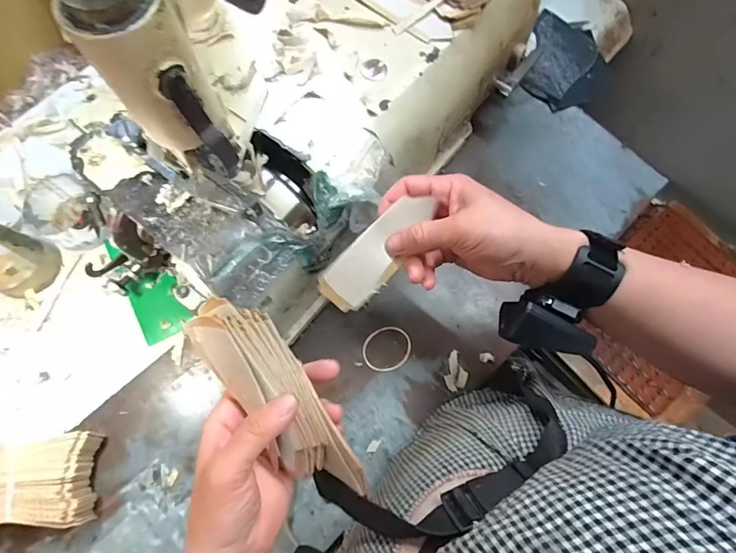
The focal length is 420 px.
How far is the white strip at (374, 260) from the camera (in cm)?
31.8
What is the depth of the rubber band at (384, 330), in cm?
45.1
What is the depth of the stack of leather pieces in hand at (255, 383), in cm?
26.4
